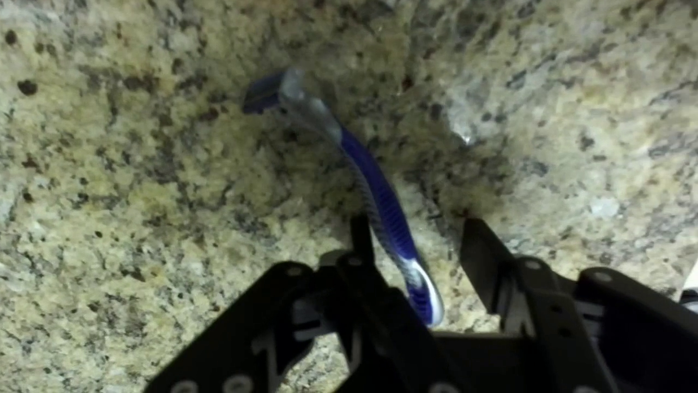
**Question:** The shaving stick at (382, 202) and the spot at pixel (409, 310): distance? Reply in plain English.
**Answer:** Just about 2.0 inches.

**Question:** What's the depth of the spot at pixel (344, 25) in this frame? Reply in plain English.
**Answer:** 5.4 inches or so.

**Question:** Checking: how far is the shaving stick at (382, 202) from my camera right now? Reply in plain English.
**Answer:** The shaving stick at (382, 202) sits about 5.5 inches away.

